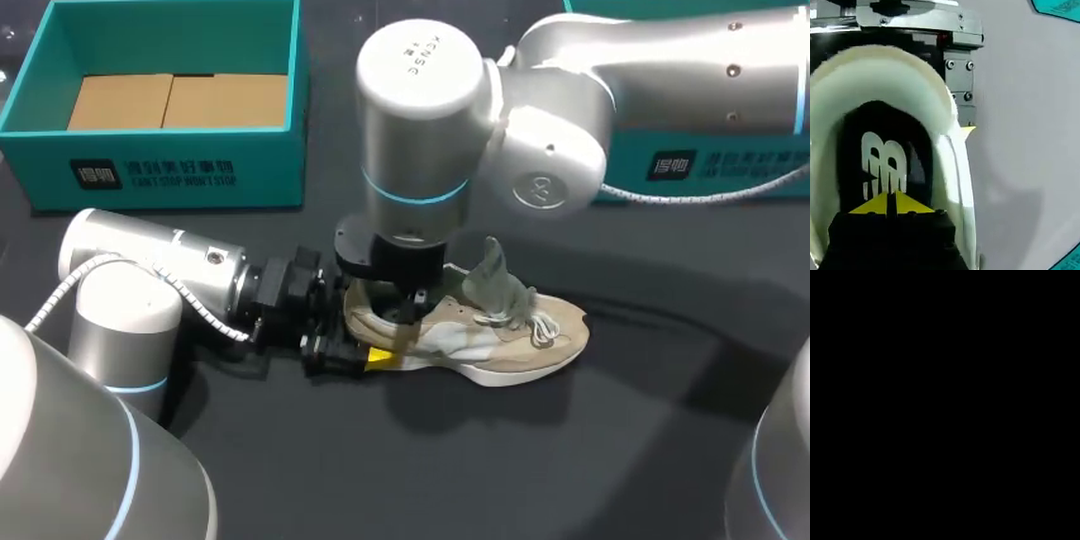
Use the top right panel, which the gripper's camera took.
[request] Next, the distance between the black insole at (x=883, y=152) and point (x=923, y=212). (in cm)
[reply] about 4.5 centimetres
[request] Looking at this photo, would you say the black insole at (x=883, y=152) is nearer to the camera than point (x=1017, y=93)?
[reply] yep
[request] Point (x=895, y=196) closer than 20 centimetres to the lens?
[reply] yep
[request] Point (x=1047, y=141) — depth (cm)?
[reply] about 21.8 centimetres
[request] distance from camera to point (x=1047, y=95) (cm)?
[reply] about 21.7 centimetres
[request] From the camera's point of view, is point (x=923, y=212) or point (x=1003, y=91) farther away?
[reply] point (x=1003, y=91)
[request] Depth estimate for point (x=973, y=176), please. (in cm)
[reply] about 18.5 centimetres
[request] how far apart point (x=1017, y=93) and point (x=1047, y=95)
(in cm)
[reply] about 5.2 centimetres
